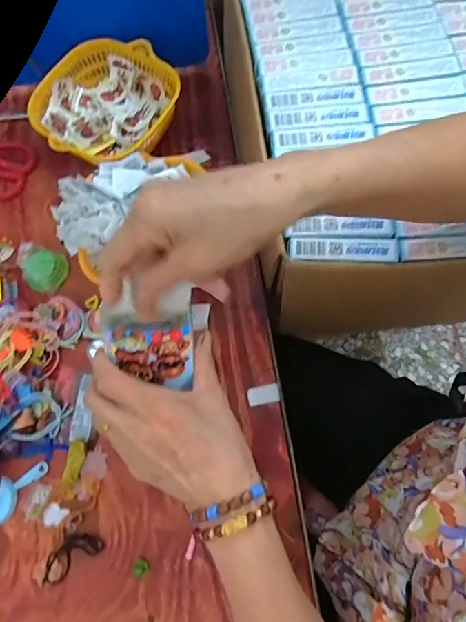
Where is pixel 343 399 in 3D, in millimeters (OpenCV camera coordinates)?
(139, 111, 512)

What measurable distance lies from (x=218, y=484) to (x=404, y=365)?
88.5cm

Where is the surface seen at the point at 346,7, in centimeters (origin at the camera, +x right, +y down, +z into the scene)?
(11.2, -30.0, 40.3)

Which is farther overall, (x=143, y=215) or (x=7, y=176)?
(x=7, y=176)

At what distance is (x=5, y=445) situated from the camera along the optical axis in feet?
1.274

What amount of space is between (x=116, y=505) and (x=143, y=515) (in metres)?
0.026

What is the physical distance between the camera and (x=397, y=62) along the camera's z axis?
381 mm

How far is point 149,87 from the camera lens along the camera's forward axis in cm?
49.4

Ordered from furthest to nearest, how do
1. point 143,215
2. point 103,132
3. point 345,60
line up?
point 103,132, point 345,60, point 143,215

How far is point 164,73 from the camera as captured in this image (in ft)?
1.545

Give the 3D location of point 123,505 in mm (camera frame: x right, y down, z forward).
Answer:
(-104, 183, 384)

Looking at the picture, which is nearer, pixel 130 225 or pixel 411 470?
pixel 130 225

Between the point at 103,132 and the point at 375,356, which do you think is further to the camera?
the point at 375,356

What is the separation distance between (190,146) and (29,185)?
0.656ft

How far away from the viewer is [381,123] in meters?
0.367

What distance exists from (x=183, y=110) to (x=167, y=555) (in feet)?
1.642

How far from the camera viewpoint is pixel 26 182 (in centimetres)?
49.3

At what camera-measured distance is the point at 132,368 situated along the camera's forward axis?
1.019ft

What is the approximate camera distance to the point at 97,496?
1.262 feet

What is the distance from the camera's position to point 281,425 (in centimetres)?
40.2

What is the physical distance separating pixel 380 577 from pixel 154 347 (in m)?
0.284

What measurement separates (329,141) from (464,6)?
8.41 inches

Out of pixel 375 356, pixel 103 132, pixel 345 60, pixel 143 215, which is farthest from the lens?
pixel 375 356
